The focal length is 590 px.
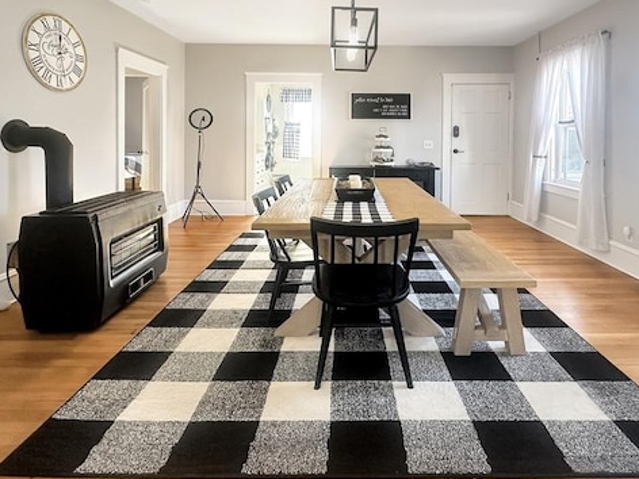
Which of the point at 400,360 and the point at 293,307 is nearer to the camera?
the point at 400,360

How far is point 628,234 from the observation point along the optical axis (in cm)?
478

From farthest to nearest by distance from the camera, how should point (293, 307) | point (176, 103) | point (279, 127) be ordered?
point (279, 127) → point (176, 103) → point (293, 307)

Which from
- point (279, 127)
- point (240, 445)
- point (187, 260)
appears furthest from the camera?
point (279, 127)

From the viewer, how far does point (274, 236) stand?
2.83 metres

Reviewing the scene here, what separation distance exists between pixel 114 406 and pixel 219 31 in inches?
222

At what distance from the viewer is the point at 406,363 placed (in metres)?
2.57

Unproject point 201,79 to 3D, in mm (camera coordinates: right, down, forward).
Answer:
(-1601, -2180, 8102)

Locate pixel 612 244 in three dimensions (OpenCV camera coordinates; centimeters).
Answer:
(258, 4, 505)

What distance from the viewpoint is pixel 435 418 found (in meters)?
2.28

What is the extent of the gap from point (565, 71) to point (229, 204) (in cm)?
464

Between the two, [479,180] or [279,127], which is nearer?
[479,180]

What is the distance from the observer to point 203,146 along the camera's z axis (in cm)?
822

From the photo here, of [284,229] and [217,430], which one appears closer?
[217,430]

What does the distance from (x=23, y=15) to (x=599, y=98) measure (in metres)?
4.59

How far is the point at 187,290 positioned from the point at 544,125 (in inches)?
179

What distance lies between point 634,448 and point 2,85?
3.99 meters

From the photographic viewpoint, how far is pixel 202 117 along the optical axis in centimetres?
814

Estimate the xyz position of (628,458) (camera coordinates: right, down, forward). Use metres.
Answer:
(1.06, 0.75, 1.98)

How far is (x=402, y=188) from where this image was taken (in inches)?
173

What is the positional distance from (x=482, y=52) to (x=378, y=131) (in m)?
1.79

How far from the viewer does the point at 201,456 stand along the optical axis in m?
2.05

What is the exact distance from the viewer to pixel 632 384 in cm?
257
